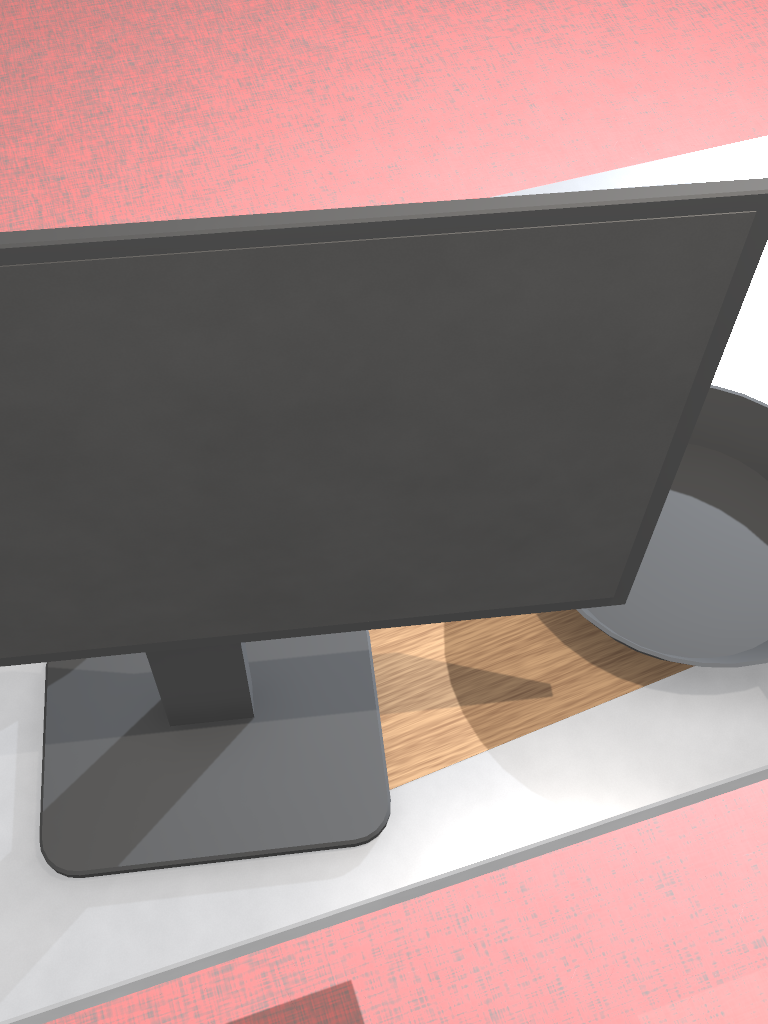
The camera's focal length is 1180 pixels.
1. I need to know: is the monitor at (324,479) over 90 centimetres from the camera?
Nope.
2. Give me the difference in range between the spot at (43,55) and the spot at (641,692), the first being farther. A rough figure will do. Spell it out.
One hundred seventy-six centimetres.
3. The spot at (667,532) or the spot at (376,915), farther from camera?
The spot at (376,915).
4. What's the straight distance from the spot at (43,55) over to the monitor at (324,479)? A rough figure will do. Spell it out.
Two hundred thirty-six centimetres.
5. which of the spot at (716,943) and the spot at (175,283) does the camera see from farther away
The spot at (716,943).
